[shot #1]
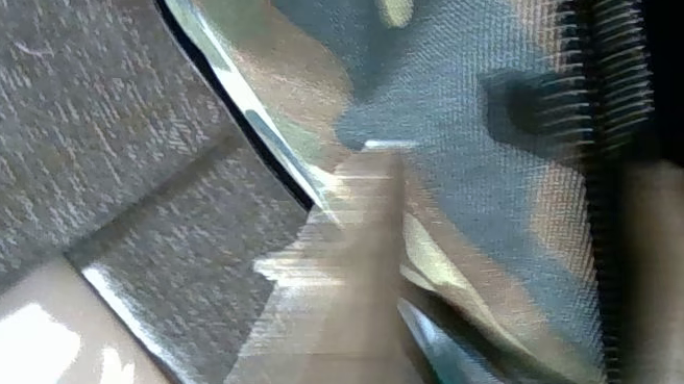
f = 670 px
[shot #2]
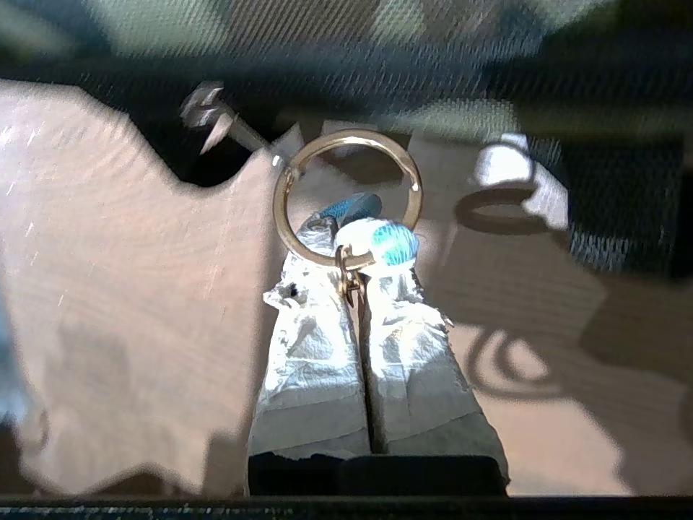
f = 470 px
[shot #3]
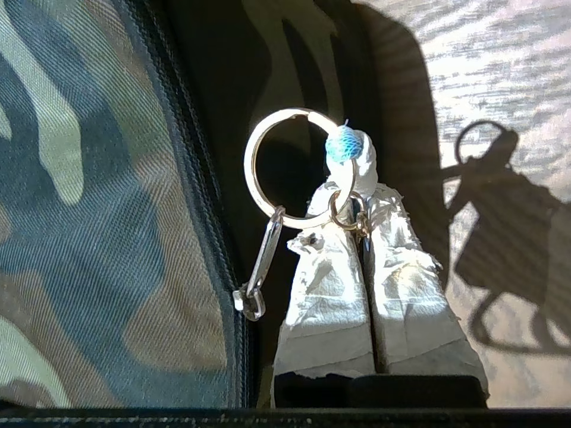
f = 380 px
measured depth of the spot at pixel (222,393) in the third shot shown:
5.1 inches
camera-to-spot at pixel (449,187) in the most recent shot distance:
8.5 inches
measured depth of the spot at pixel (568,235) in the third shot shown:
7.3 inches
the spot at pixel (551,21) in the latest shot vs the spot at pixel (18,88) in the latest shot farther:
The spot at pixel (551,21) in the latest shot
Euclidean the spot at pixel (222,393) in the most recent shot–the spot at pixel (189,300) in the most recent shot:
1.3 inches
